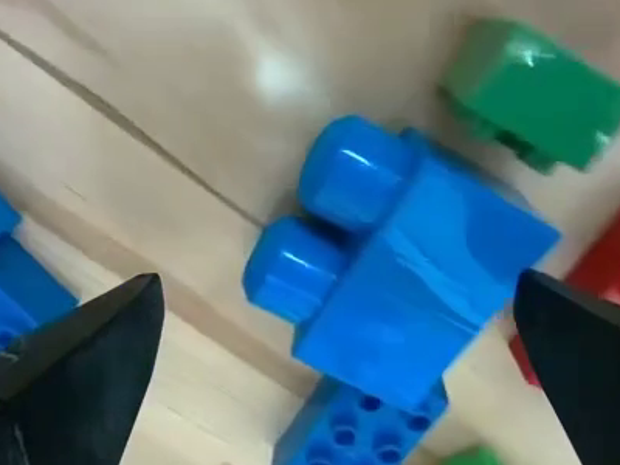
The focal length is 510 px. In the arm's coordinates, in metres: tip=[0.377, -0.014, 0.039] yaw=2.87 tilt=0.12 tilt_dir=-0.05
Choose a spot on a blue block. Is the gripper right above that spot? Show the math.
Blue block: at (347, 440)
Where the gripper would land: (354, 262)
Offset right in the image ≈ 0.001 m
Offset up in the image ≈ -0.069 m
Image right, in the arm's axes = (cos(yaw), sin(yaw)) = (cos(2.87), sin(2.87)) = (-0.963, 0.268)
Image up, in the arm's axes = (-sin(yaw), cos(yaw)) = (-0.268, -0.963)
Move = offset right × image right + offset up × image up = 0.001 × (-0.963, 0.268) + (-0.069) × (-0.268, -0.963) = (0.018, 0.067) m
Goal = tip + move = (0.377, -0.014) + (0.018, 0.067) = (0.395, 0.053) m
Distance to move = √(0.018² + 0.067²) = 0.069 m
Lined up (within 0.02 m)? 0.069 ≥ 0.02, so no
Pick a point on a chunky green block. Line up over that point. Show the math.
Chunky green block: at (533, 101)
Where the gripper would land: (354, 262)
Offset right in the image ≈ 0.037 m
Offset up in the image ≈ 0.040 m
Image right, in the arm's axes = (cos(yaw), sin(yaw)) = (cos(2.87), sin(2.87)) = (-0.963, 0.268)
Image up, in the arm's axes = (-sin(yaw), cos(yaw)) = (-0.268, -0.963)
Move = offset right × image right + offset up × image up = 0.037 × (-0.963, 0.268) + 0.040 × (-0.268, -0.963) = (-0.046, -0.029) m
Goal = tip + move = (0.377, -0.014) + (-0.046, -0.029) = (0.331, -0.043) m
Distance to move = √((-0.046)² + (-0.029)²) = 0.054 m
Already lined up (within 0.02 m)? 0.054 ≥ 0.02, so no
